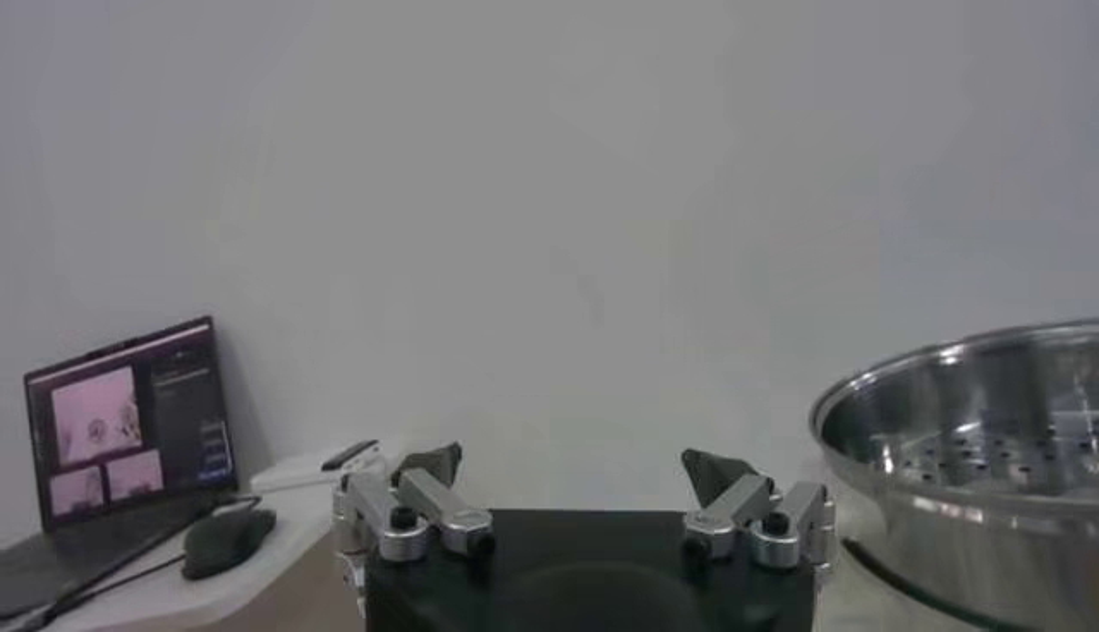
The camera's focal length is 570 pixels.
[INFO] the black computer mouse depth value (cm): 50
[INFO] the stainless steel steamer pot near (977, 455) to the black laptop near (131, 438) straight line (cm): 102
